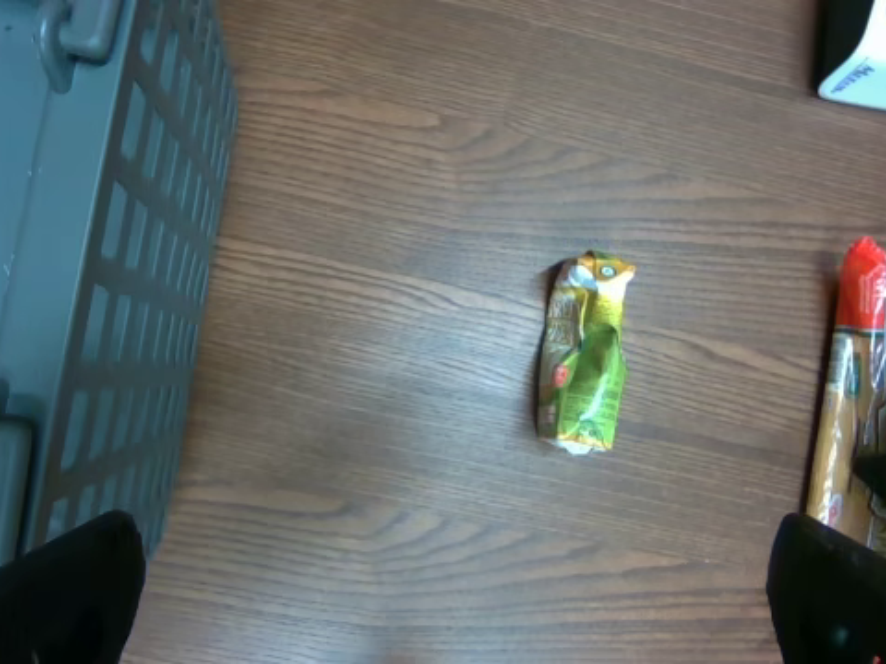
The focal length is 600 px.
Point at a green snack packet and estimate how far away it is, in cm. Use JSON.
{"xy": [582, 362], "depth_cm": 39.3}
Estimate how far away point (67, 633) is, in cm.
8.2
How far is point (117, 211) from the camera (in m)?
0.203
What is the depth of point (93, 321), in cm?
19.7
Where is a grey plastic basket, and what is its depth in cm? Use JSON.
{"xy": [69, 275], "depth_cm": 17.7}
